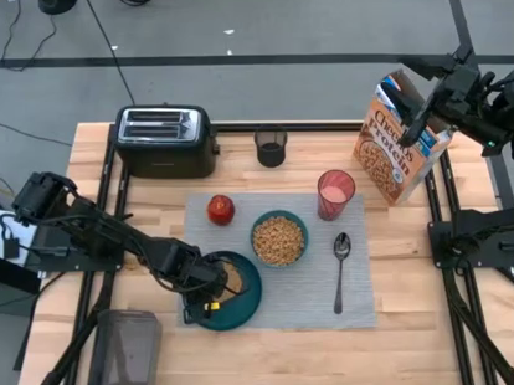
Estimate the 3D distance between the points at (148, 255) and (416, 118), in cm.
52.4
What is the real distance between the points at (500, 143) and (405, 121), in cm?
14.4
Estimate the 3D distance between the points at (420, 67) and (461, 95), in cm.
11.7
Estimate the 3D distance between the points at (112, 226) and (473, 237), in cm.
76.8
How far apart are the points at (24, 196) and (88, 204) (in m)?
0.105
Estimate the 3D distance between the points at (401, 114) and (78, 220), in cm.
55.9
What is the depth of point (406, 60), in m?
0.631
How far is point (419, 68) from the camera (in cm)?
63.9
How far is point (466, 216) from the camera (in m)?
0.907
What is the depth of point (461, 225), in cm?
90.8
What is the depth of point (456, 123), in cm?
60.6
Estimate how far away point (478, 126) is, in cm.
59.1
